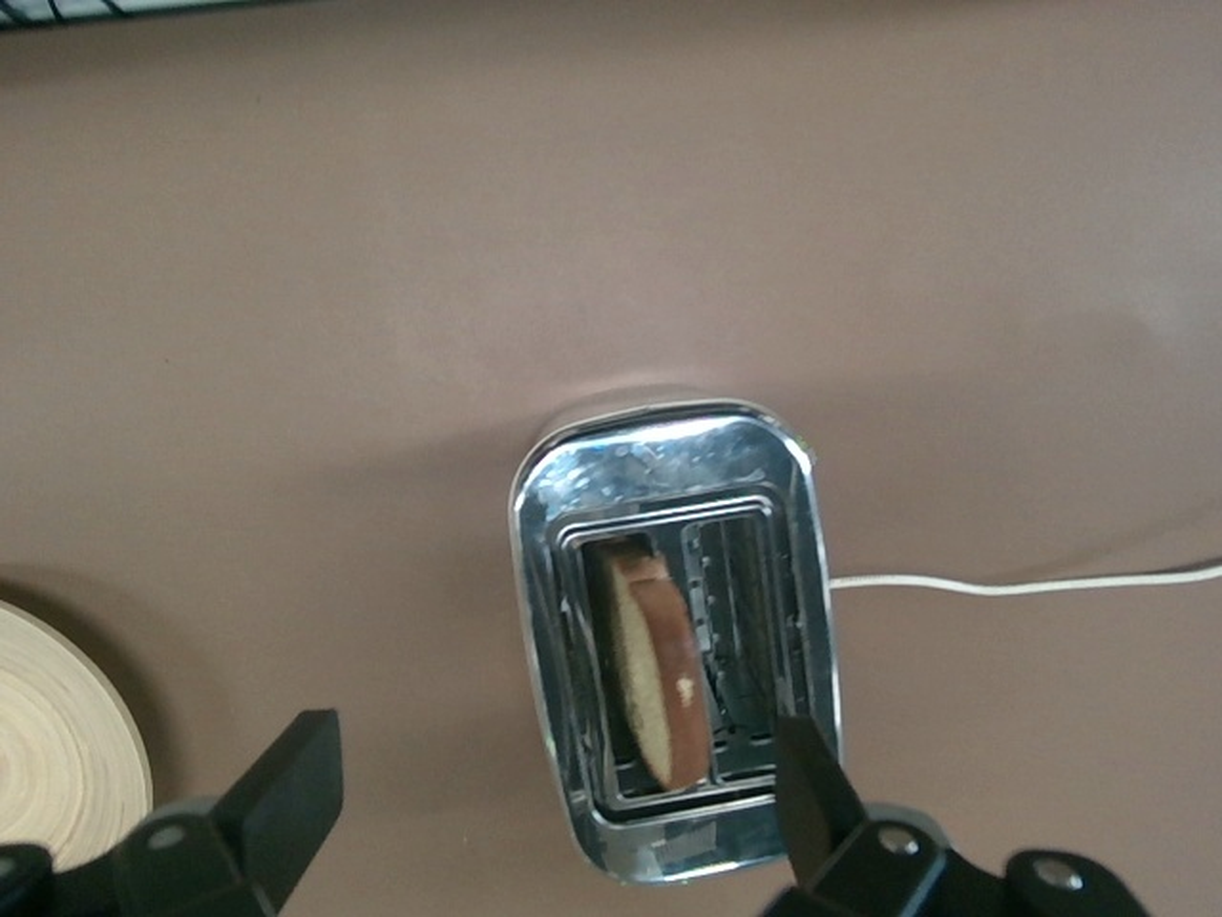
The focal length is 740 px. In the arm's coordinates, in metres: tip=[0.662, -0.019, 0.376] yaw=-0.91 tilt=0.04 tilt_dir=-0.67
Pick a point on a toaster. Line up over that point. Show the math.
Toaster: at (669, 488)
Spot straight below the gripper: (574, 540)
Error right in the picture ≈ 0.047 m
Error up in the picture ≈ 0.025 m
Picture right, in the arm's axes = (cos(yaw), sin(yaw)) = (cos(-0.91), sin(-0.91)) = (0.614, -0.790)
Picture up, in the arm's axes = (-sin(yaw), cos(yaw)) = (0.790, 0.614)
Move = error right * picture right + error up * picture up = 0.047 * (0.614, -0.790) + 0.025 * (0.790, 0.614) = (0.049, -0.022) m
New position = tip + move = (0.662, -0.019) + (0.049, -0.022) = (0.711, -0.041) m
Length of the move = sqrt(0.049^2 + (-0.022)^2) = 0.054 m
Lined up to begin with (within 0.02 m)? 0.054 >= 0.02, so no
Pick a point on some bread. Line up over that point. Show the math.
Bread: at (650, 669)
Spot straight below the gripper: (574, 540)
Error right in the picture ≈ 0.034 m
Error up in the picture ≈ -0.051 m
Picture right, in the arm's axes = (cos(yaw), sin(yaw)) = (cos(-0.91), sin(-0.91)) = (0.614, -0.790)
Picture up, in the arm's axes = (-sin(yaw), cos(yaw)) = (0.790, 0.614)
Move = error right * picture right + error up * picture up = 0.034 * (0.614, -0.790) + (-0.051) * (0.790, 0.614) = (-0.019, -0.058) m
New position = tip + move = (0.662, -0.019) + (-0.019, -0.058) = (0.643, -0.077) m
Length of the move = sqrt((-0.019)^2 + (-0.058)^2) = 0.061 m
Lined up to begin with (within 0.02 m)? 0.061 >= 0.02, so no
